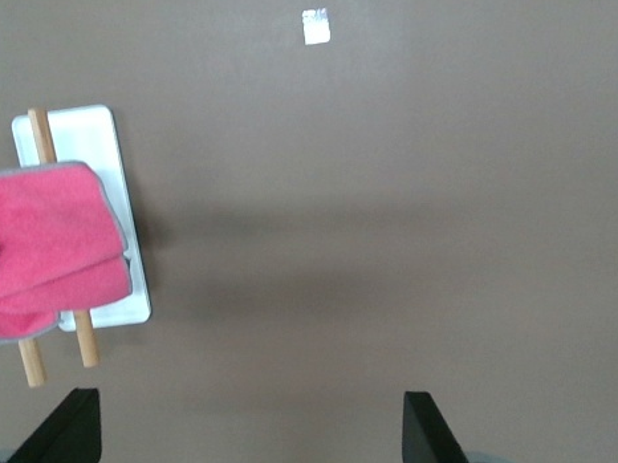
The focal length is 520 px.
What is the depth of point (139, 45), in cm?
52.6
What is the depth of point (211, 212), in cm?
55.9
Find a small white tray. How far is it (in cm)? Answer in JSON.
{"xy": [84, 133], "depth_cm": 54.0}
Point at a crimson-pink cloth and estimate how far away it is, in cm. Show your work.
Pixel: (45, 216)
Opposite edges: (6, 171), (43, 329)
Size in pixels = √((43 - 6)² + (329 - 171)²) = 162 px
True size ≈ 14.1 cm
Distance from the camera = focal length · true size / size in pixels = 520 · 14.1 / 162 = 45.3 cm
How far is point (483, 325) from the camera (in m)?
0.579
